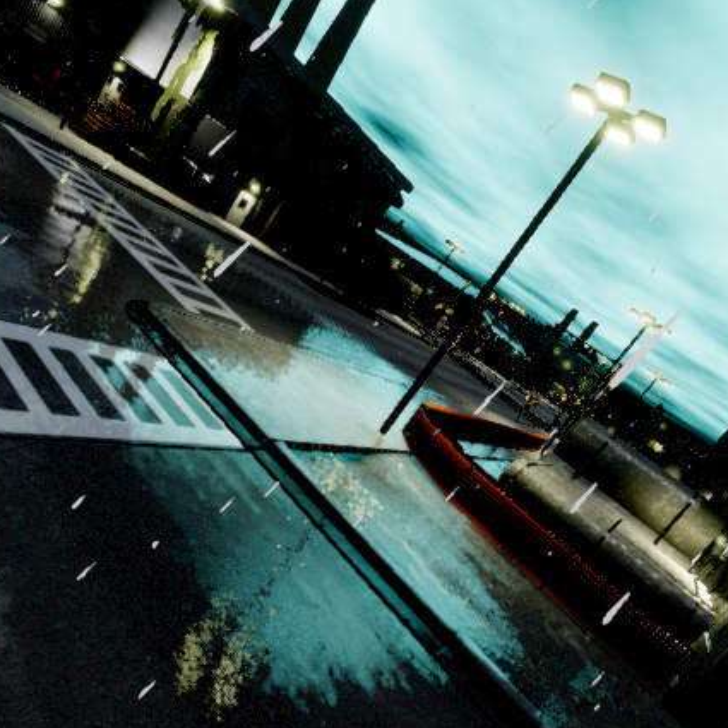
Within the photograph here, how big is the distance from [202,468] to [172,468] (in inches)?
23.3

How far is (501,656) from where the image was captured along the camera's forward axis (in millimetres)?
9088

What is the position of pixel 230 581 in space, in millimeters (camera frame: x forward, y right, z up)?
(6316, -1588, -2600)

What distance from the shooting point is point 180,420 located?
9178 millimetres

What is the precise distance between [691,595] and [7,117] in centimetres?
2835

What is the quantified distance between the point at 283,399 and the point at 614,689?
8.91 metres

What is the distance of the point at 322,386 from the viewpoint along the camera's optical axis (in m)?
15.8

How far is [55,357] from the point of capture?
8518 millimetres

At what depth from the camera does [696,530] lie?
1727 cm

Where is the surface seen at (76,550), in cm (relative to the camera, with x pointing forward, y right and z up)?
(534, -288, -188)

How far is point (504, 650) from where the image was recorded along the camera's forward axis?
9.38 metres

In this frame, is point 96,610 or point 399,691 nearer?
point 96,610

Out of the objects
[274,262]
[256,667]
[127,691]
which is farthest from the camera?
[274,262]

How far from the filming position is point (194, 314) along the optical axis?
1411cm

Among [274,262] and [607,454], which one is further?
[274,262]

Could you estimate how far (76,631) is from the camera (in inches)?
179

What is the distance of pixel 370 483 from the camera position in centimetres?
1244

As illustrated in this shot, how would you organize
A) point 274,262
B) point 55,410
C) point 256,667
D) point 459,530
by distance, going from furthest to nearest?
point 274,262, point 459,530, point 55,410, point 256,667

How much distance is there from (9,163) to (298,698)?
60.2 feet

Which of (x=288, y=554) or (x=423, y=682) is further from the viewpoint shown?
(x=288, y=554)

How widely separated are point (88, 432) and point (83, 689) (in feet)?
12.6

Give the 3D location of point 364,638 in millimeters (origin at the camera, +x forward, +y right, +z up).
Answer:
(6898, 0, -3597)

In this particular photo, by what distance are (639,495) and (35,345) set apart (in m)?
18.0
